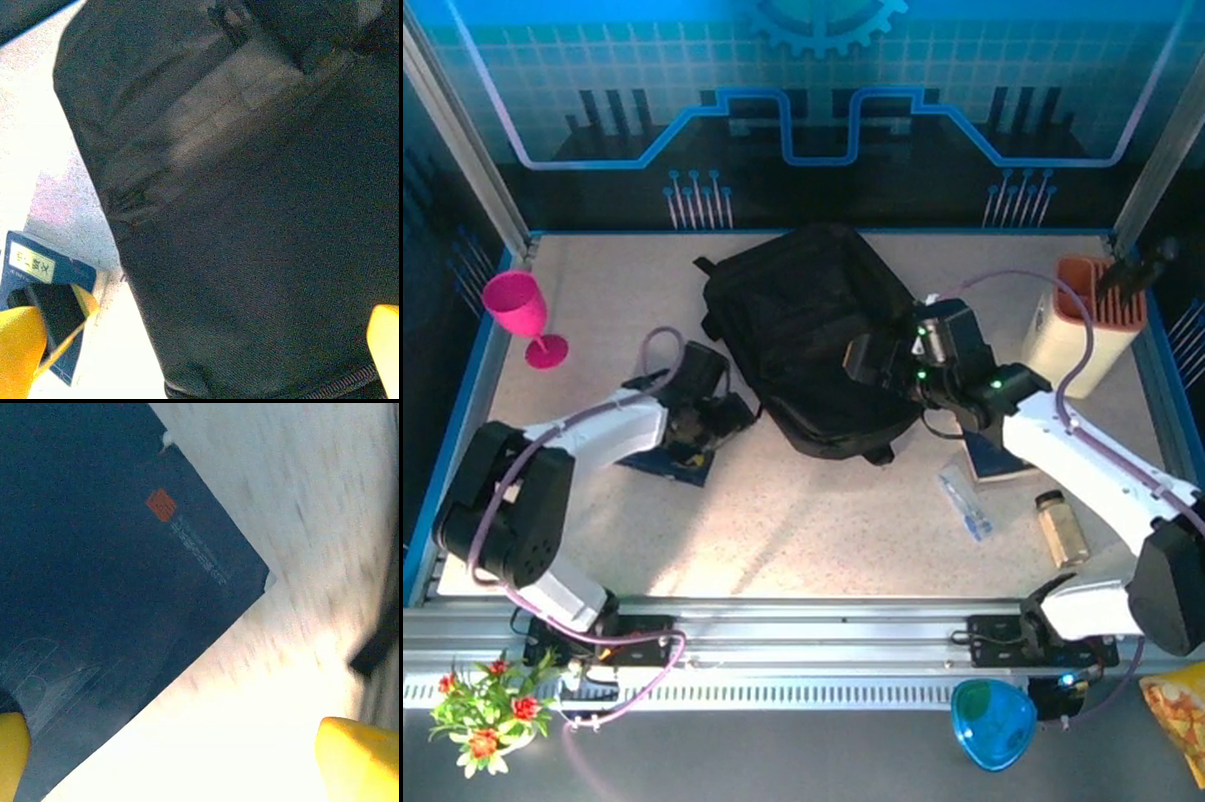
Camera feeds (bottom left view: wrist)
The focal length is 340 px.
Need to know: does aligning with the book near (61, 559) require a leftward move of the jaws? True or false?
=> True.
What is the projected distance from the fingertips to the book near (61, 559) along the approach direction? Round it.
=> Something like 2 cm.
